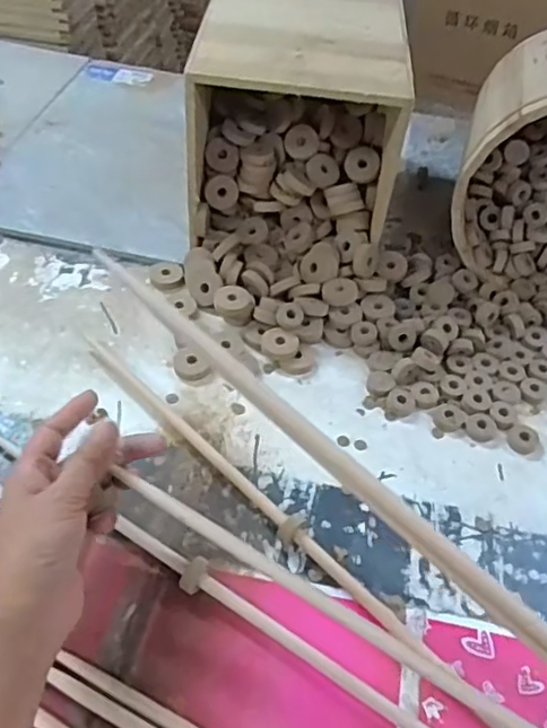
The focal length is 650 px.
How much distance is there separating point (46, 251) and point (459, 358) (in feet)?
1.458

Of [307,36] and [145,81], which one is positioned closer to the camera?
[307,36]

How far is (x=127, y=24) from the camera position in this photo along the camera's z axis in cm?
128.8

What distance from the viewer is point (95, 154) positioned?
0.812 metres

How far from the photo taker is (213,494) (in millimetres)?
525

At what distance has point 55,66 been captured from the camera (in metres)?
0.939

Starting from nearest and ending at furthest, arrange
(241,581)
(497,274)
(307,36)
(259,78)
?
(241,581)
(259,78)
(307,36)
(497,274)

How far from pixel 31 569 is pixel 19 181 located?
0.546 m

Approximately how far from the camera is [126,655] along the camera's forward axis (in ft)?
1.438

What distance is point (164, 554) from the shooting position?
47.6 cm

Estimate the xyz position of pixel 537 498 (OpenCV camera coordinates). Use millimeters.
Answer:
(217, 111, 535)

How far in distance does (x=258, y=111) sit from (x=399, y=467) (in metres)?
0.389

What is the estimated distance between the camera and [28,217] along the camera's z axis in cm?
72.7

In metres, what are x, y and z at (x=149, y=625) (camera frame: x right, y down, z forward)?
(-0.086, 0.182, 0.452)

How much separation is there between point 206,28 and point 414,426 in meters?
0.419

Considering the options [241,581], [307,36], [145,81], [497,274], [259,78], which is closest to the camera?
[241,581]

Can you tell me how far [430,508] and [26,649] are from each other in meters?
0.319

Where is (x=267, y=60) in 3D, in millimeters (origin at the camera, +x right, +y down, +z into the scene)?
(-5, -271, 582)

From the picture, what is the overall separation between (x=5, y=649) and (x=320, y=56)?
0.527 m

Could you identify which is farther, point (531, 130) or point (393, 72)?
point (531, 130)

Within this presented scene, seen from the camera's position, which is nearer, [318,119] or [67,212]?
[318,119]

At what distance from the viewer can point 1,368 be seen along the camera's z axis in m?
0.594

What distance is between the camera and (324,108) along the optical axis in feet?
2.179
